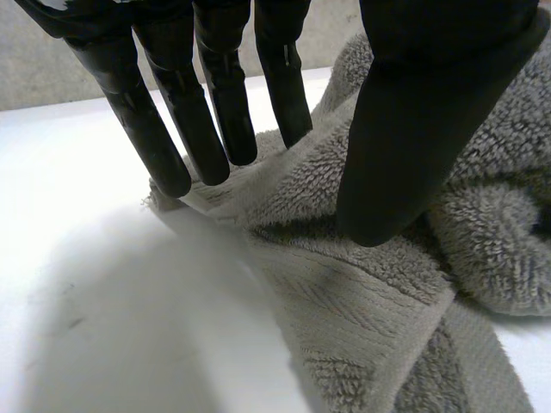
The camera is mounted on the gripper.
the point at <355, 23> depth from viewpoint = 83.0 centimetres
viewer distance to the point at <76, 114> = 51.0 centimetres
nearer the camera, the point at <83, 114> or the point at <325, 75> = the point at <83, 114>
the point at <28, 18> distance from viewpoint = 52.9 centimetres
viewer distance to the point at <60, 42> = 56.0 centimetres
the point at <37, 39> camera distance = 54.3 centimetres
